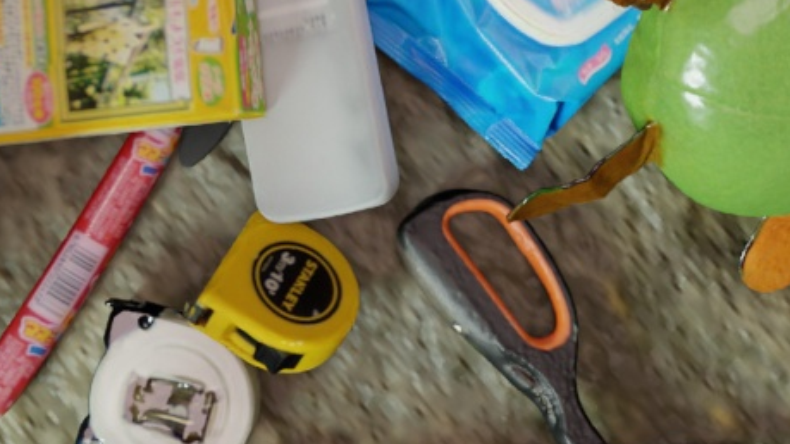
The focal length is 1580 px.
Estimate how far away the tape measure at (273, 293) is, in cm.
59.4
